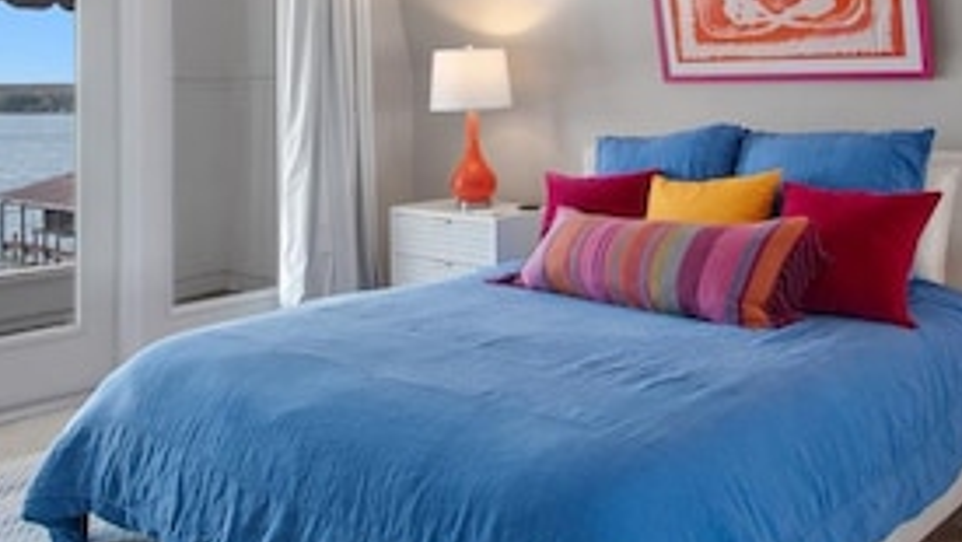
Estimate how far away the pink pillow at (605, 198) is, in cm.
339.1
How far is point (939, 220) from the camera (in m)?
3.029
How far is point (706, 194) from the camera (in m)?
3.041
